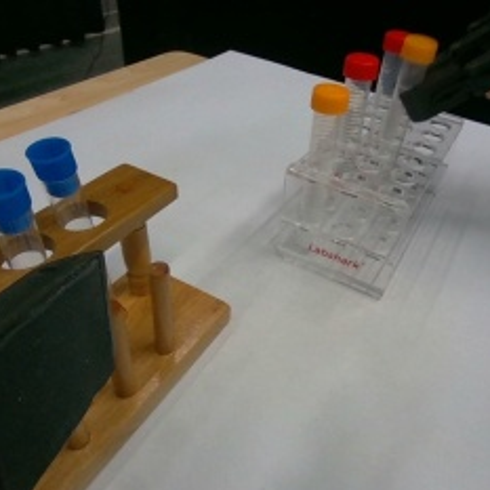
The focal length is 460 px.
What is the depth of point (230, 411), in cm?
23.2
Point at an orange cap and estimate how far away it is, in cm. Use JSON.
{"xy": [329, 91], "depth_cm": 25.2}
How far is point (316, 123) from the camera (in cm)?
25.9
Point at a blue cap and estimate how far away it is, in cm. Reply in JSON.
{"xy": [49, 154], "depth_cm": 17.6}
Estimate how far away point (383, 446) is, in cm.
22.5
